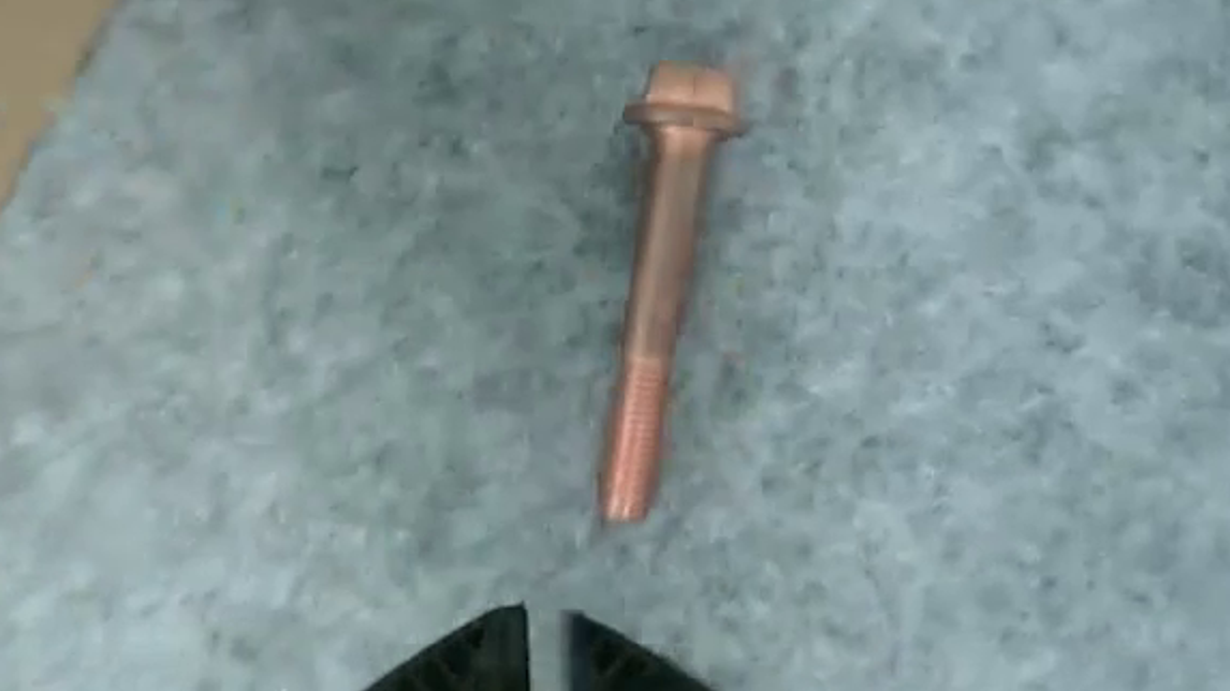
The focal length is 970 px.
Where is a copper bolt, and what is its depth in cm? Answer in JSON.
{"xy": [657, 301], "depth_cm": 16.3}
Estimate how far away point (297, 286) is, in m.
0.175
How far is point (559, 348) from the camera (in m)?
0.174
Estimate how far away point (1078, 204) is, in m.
0.167
